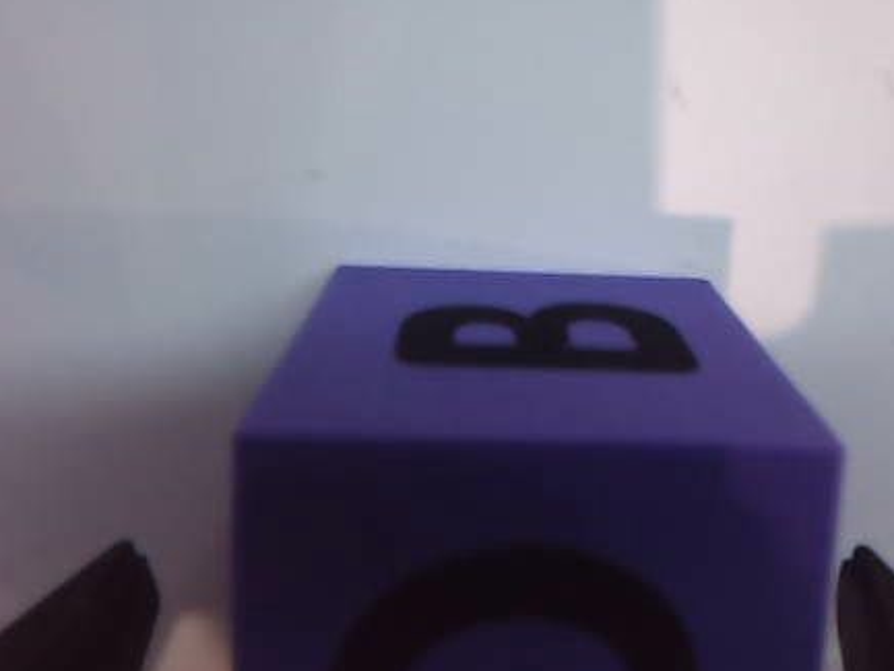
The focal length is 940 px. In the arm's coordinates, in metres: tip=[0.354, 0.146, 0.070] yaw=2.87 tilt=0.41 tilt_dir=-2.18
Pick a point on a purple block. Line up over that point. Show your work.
Purple block: pixel (537, 490)
Going straight down, the gripper lands at: (500, 581)
Error right in the picture ≈ 0.003 m
Error up in the picture ≈ 0.016 m
Picture right, in the arm's axes = (cos(yaw), sin(yaw)) = (cos(2.87), sin(2.87)) = (-0.963, 0.268)
Picture up, in the arm's axes = (-sin(yaw), cos(yaw)) = (-0.268, -0.963)
Move = error right × picture right + error up × picture up = 0.003 × (-0.963, 0.268) + 0.016 × (-0.268, -0.963) = (-0.007, -0.015) m
Goal = tip + move = (0.354, 0.146) + (-0.007, -0.015) = (0.347, 0.131) m
Distance to move = √((-0.007)² + (-0.015)²) = 0.017 m
Lined up to begin with (within 0.02 m)? 0.017 < 0.02, so yes
